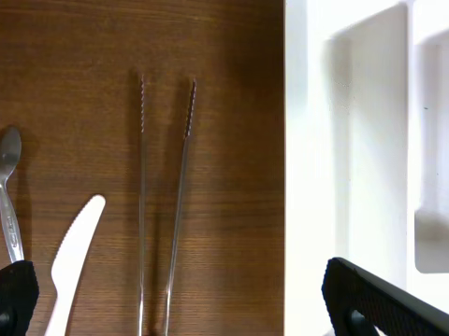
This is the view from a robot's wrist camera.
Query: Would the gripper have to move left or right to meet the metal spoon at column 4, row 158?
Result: Left.
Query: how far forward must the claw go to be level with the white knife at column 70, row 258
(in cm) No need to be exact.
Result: 11 cm.
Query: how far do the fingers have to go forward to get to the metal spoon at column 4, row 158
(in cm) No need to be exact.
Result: 14 cm.
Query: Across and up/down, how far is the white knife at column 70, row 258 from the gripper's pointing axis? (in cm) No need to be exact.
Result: 9 cm left; 10 cm down.
